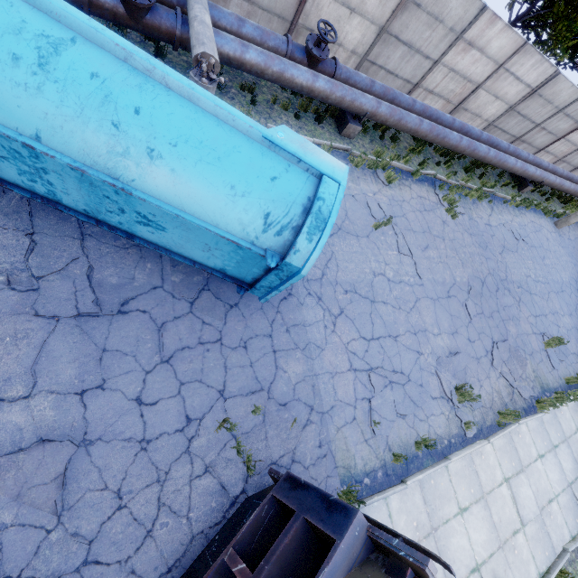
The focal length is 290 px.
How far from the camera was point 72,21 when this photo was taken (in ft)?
9.75

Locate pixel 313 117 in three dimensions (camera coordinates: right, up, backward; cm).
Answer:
(79, 546, -922)

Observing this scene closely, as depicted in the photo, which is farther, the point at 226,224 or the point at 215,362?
the point at 215,362

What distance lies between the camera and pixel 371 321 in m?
7.25

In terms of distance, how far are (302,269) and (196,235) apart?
1586 millimetres

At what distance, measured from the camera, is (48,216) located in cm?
470

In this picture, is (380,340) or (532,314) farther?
(532,314)

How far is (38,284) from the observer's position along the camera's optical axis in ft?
14.3

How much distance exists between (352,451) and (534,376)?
8184mm

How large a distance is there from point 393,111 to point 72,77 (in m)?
9.01

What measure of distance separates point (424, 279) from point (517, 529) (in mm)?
6570

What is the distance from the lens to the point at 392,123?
946 centimetres

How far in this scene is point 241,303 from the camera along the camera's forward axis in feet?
18.9

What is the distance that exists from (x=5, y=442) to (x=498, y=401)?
35.9 feet

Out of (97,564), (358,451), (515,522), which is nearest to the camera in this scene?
(97,564)

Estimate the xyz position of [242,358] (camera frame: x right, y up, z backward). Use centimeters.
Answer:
(-87, -130, -538)

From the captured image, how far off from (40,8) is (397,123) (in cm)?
936

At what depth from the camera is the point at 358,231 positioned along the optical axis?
8.23 metres

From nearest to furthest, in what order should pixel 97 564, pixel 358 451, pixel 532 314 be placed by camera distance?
pixel 97 564
pixel 358 451
pixel 532 314

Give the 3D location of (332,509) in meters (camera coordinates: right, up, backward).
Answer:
(0.49, -2.47, -3.23)

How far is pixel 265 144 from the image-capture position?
3.71m

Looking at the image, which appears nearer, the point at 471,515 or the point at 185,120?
the point at 185,120

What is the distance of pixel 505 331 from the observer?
9.99 m
